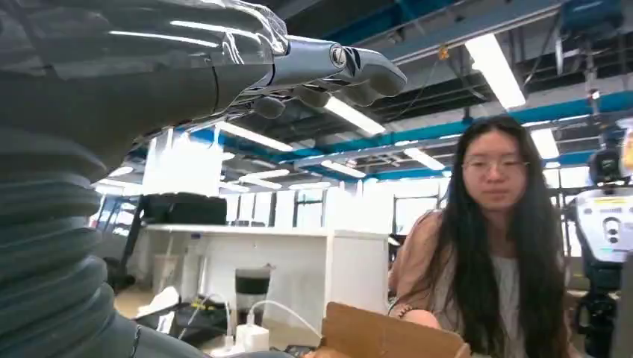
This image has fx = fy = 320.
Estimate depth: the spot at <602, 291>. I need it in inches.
Around 63.8 inches.
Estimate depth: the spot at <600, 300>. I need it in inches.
Around 64.3 inches.
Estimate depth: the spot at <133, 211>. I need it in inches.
Around 46.7 inches.
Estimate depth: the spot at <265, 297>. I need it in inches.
Around 33.0 inches.
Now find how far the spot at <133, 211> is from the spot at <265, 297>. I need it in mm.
Straight line: 682 millimeters.
